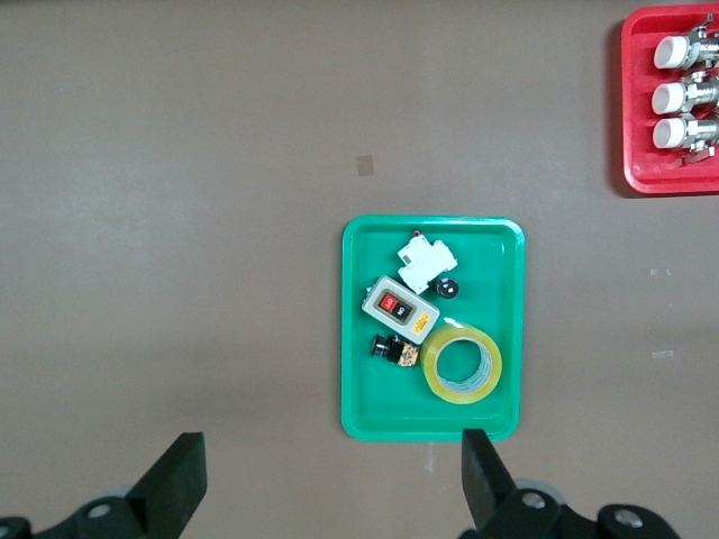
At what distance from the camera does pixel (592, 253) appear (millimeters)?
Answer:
About 654 millimeters
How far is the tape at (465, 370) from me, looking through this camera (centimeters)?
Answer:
About 66.2 centimeters
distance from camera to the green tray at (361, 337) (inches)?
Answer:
About 25.6 inches
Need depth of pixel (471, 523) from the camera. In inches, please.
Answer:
About 26.6 inches
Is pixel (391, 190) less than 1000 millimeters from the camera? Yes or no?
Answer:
Yes
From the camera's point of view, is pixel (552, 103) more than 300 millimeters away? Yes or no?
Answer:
Yes
